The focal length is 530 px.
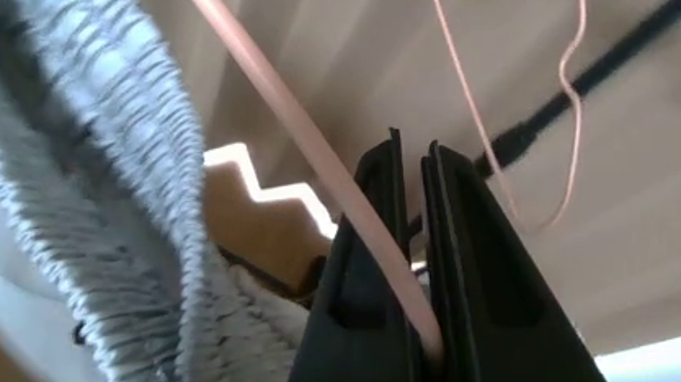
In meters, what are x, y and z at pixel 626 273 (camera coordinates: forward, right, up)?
(1.129, 0.629, -0.182)

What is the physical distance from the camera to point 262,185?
122.9 centimetres

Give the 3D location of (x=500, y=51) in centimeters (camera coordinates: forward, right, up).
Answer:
(84.2, 25.9, 22.5)

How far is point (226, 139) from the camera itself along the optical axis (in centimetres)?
123.1

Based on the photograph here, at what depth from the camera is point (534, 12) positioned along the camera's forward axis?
75.7 centimetres

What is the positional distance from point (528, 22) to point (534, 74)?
11.5cm

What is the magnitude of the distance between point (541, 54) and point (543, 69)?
31mm

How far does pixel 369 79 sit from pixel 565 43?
353 mm

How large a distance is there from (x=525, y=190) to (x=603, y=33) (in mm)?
385

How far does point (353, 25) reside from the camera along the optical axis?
2.896 feet

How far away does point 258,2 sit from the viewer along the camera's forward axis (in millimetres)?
890

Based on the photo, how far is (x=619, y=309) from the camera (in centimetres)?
117.7

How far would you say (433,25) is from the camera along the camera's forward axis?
835mm

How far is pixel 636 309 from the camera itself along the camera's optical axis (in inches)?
45.28

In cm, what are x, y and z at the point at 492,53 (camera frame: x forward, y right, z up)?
(85.1, 24.9, 22.5)

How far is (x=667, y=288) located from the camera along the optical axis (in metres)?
1.085
